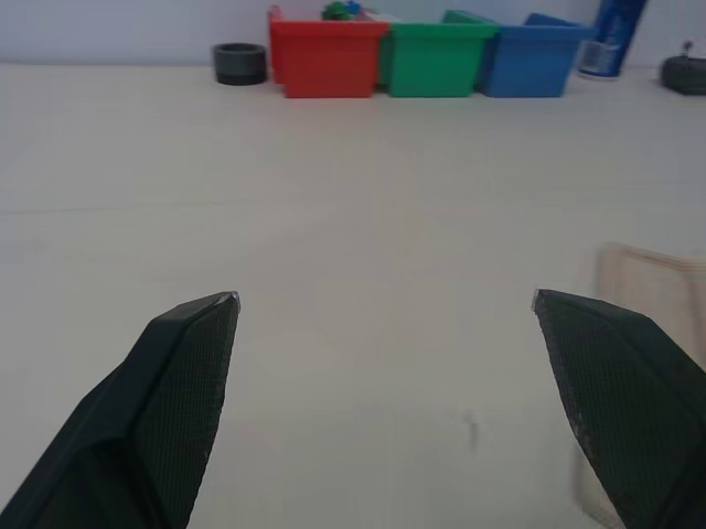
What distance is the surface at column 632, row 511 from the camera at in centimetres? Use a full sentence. From the lens, the surface at column 632, row 511 is about 7 centimetres away.
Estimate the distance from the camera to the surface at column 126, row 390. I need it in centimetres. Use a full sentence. The distance between the lens and the surface at column 126, row 390 is 6 centimetres.
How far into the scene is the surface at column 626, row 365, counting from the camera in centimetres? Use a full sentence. The surface at column 626, row 365 lies at roughly 7 centimetres from the camera.
